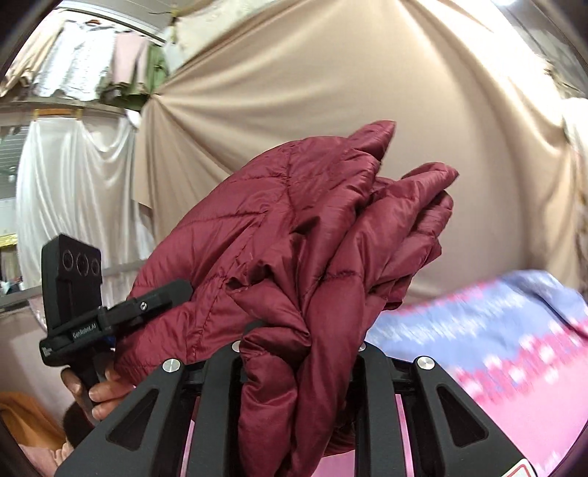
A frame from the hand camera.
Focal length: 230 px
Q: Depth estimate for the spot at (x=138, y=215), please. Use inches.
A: Its depth is about 32.4 inches.
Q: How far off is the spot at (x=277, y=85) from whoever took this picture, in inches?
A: It's 20.0 inches away.
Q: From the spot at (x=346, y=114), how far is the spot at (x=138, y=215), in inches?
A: It comes to 35.8 inches.
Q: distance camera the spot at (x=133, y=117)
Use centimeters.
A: The spot at (x=133, y=117) sits about 76.9 centimeters away.
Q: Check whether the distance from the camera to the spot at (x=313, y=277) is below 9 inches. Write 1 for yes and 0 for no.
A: 1
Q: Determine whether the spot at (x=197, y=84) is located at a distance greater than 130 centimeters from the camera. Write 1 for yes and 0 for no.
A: 0
